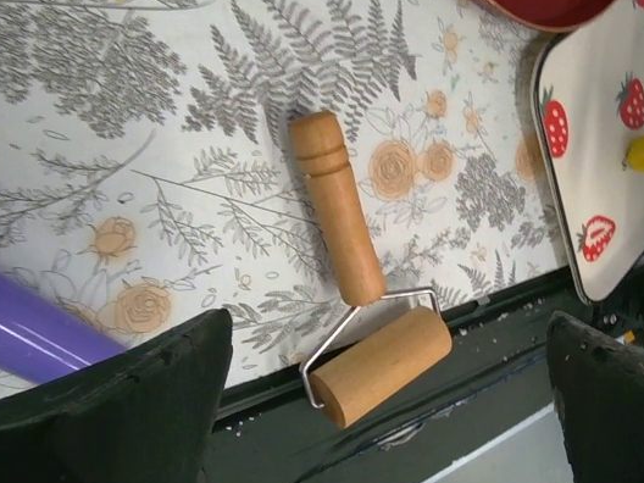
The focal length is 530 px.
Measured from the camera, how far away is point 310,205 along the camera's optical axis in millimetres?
320

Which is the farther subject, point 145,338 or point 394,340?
point 394,340

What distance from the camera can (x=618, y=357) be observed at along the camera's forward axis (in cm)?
9.5

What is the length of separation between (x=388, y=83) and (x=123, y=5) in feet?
0.507

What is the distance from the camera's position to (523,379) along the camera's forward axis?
46.6cm

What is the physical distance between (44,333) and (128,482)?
0.521ft

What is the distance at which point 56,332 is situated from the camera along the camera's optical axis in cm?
23.6

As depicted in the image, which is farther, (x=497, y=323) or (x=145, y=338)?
(x=497, y=323)

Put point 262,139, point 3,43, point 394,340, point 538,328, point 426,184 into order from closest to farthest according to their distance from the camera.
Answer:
1. point 3,43
2. point 262,139
3. point 394,340
4. point 426,184
5. point 538,328

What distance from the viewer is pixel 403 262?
1.205ft

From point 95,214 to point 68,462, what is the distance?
0.201m

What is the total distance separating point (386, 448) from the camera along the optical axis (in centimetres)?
38.5

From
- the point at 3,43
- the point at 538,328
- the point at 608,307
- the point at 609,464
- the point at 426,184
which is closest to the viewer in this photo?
the point at 609,464

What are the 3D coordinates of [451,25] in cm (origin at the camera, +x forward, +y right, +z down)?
(35.0, 8.9, -14.7)

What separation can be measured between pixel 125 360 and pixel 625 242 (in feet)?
1.800

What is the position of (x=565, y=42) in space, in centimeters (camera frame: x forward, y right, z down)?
(41.0, 20.0, -16.4)

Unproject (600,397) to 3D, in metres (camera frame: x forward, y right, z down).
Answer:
(0.099, 0.057, 0.032)

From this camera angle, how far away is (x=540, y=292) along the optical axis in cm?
46.2

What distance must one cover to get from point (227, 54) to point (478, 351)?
30.1 centimetres

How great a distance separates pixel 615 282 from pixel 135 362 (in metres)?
0.524

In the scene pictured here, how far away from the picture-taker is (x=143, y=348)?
112 millimetres

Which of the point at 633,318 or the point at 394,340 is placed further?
the point at 633,318

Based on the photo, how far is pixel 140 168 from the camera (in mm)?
268
